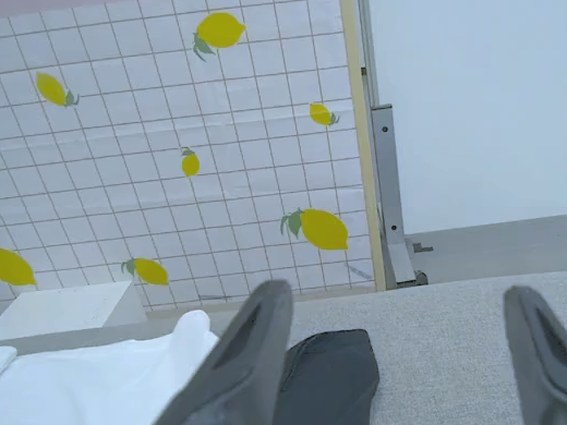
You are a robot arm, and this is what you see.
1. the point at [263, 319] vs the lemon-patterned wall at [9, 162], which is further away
The lemon-patterned wall at [9, 162] lies farther out.
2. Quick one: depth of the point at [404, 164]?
Depth: 1098 mm.
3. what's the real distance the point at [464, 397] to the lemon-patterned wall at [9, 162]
Somewhere around 908 mm.
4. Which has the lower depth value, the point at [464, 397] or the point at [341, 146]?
Looks like the point at [464, 397].
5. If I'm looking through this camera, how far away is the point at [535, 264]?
1091 mm or so.
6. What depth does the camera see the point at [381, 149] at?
Its depth is about 1050 mm.
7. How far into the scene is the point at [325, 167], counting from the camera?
About 945 mm from the camera.
